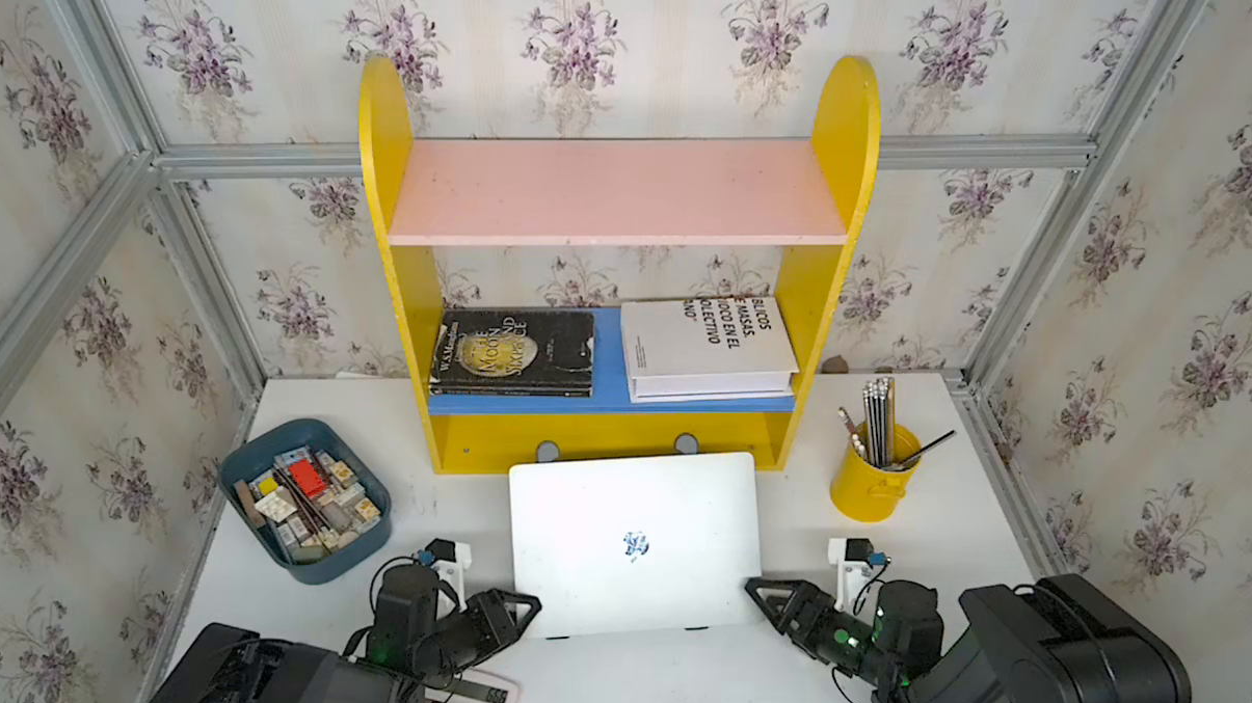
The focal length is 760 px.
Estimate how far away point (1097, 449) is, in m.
1.022
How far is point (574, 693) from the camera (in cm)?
90.3
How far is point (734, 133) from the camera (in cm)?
98.0
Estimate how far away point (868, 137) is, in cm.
74.8
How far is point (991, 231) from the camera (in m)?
1.085
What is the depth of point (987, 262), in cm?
111.8
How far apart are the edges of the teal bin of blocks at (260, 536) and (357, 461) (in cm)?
16.1
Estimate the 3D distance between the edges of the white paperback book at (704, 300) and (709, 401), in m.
0.154
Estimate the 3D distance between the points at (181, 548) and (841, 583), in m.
0.884
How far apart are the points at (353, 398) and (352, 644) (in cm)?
58.1
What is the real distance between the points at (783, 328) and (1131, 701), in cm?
64.0
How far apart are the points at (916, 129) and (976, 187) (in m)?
0.136
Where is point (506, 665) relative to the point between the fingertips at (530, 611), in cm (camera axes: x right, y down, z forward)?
-2.9, 6.6, 0.1
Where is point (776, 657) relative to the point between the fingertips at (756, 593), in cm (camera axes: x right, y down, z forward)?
2.3, 7.7, -0.7
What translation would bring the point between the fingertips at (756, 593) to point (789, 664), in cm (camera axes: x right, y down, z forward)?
3.6, 8.3, -1.5
